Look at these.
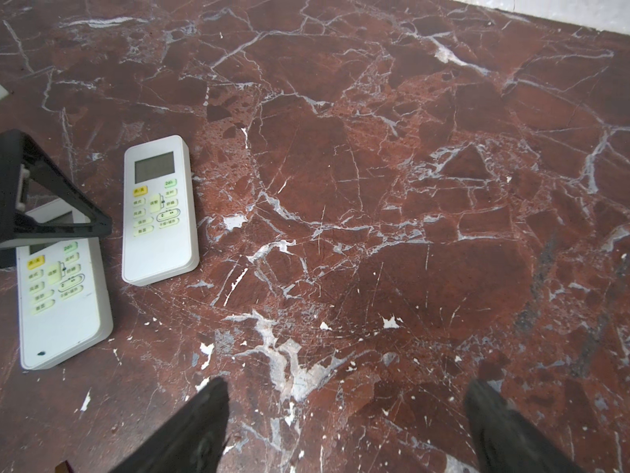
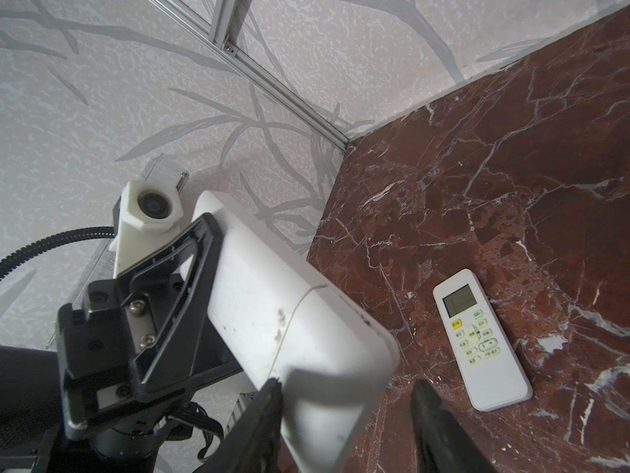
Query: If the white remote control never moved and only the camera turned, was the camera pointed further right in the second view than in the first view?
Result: no
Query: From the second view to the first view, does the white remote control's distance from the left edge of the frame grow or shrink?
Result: shrink
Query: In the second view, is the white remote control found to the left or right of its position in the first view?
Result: right
